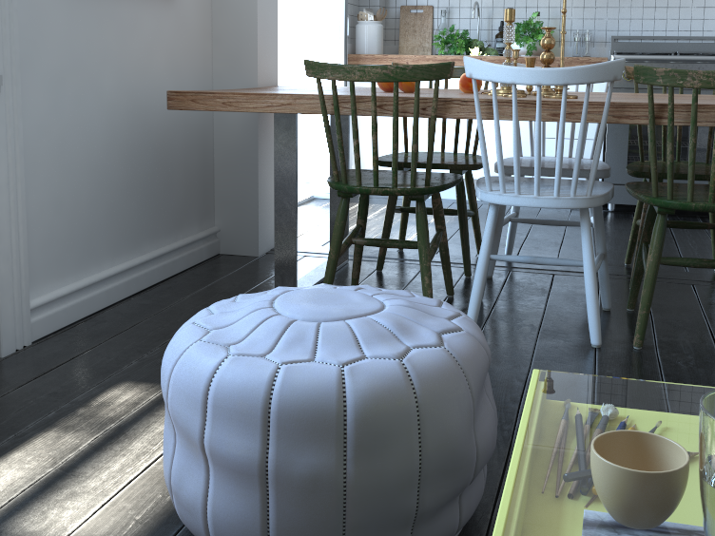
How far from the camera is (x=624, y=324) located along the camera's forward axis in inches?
106

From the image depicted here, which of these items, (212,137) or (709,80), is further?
(212,137)

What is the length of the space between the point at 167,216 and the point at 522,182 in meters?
1.37

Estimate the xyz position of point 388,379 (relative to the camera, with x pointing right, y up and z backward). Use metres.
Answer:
(0.05, -0.17, -1.30)

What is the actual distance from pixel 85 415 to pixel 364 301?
0.83m

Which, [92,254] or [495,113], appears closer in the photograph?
[495,113]

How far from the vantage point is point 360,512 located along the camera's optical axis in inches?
51.5

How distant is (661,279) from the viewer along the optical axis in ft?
10.6

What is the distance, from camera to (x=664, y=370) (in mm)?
2285

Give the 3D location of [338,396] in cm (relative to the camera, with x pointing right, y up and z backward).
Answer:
(-3, -19, -128)

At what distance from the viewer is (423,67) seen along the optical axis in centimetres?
239

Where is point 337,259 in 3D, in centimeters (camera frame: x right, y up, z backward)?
(-6, 3, -268)

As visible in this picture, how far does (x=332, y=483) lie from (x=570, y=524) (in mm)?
8898

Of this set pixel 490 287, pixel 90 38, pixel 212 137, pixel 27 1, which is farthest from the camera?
pixel 212 137

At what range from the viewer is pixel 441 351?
4.55 feet

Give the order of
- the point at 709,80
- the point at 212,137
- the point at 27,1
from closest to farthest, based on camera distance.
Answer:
1. the point at 709,80
2. the point at 27,1
3. the point at 212,137

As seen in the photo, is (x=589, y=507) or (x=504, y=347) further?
(x=589, y=507)

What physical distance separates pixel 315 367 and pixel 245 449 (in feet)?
0.52

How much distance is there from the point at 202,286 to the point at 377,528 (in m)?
1.91

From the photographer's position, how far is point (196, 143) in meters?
3.37

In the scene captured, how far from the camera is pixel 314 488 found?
50.9 inches

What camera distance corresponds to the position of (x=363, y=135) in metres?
5.13

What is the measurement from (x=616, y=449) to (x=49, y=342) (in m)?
2.03
